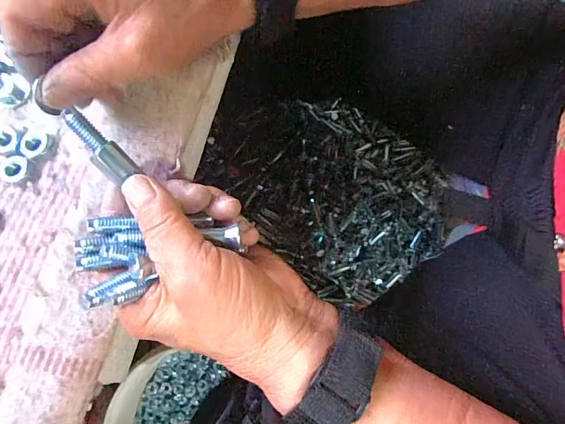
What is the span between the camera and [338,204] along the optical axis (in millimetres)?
610

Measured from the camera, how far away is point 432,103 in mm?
691

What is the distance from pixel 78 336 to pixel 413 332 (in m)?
0.233

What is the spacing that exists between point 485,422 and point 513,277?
14.5 cm

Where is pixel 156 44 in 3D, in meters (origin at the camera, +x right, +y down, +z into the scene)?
(-0.058, -0.077, 0.177)

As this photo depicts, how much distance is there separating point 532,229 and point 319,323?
216 millimetres

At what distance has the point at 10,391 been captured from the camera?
18.5 cm

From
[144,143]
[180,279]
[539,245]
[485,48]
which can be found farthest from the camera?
[485,48]

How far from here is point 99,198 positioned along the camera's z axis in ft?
0.702

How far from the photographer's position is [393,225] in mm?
644

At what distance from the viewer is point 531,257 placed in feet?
0.971

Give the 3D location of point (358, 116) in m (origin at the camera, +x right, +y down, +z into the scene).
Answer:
(0.142, -0.180, 0.725)

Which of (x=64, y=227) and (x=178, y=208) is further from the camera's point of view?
(x=64, y=227)

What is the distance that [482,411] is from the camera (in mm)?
193

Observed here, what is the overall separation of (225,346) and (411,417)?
0.090 m

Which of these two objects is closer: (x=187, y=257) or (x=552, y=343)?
(x=187, y=257)

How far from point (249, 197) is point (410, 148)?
0.318 metres

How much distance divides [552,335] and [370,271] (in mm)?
376

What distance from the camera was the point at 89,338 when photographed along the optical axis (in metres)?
0.196

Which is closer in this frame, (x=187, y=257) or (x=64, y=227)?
(x=187, y=257)

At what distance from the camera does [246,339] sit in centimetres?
16.8

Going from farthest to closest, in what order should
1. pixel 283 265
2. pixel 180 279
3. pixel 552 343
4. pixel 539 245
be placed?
pixel 539 245 > pixel 552 343 > pixel 283 265 > pixel 180 279

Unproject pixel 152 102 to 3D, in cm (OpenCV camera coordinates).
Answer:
(-7.8, -6.5, 23.1)
